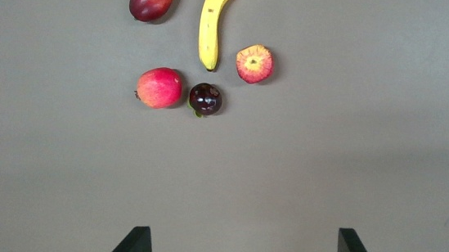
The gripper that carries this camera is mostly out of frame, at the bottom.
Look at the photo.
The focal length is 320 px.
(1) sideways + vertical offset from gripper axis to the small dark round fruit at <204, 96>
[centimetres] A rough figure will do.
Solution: It's 10 centimetres left and 8 centimetres up.
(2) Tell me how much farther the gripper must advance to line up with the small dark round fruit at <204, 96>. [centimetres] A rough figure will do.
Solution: Approximately 42 centimetres.
